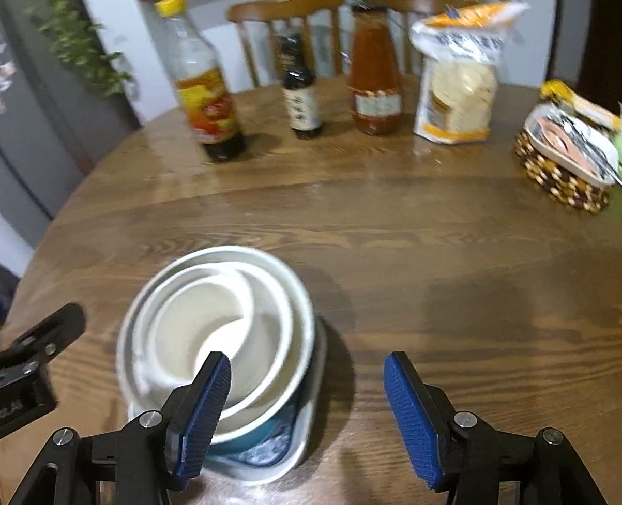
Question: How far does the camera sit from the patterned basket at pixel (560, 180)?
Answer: It's roughly 29.4cm from the lens.

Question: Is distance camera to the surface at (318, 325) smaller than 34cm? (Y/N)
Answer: Y

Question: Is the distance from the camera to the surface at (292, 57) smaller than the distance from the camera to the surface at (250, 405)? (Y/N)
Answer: N

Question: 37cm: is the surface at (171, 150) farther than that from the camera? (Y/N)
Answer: Y

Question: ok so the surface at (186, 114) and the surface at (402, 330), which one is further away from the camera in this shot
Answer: I think the surface at (186, 114).

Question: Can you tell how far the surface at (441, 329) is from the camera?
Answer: Depth: 23.6cm.

